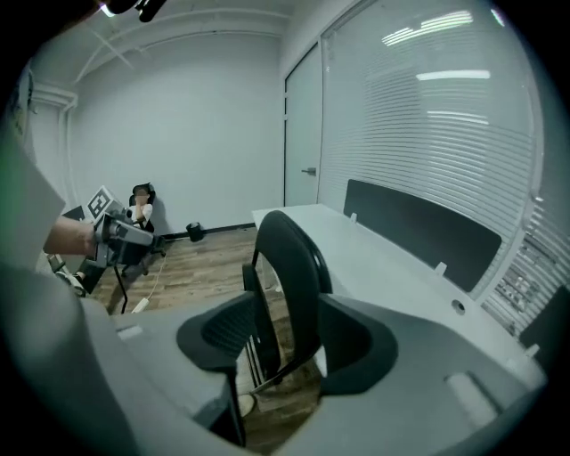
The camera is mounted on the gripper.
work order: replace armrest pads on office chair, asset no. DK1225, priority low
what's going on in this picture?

it's a fisheye view of an office room with white desks, a black chair up close, someone's arm holding a gripper-like device on the left, and a person sitting by the far wall.

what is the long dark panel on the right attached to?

it stands along the edge of the white desk, next to the glass wall.

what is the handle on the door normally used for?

it's used for opening and closing the door.

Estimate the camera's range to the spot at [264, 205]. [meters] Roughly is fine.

2.2 m.

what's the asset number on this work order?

DK1225

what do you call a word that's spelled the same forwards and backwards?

it's called a palindrome.

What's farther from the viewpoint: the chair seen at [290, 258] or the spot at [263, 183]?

The spot at [263, 183].

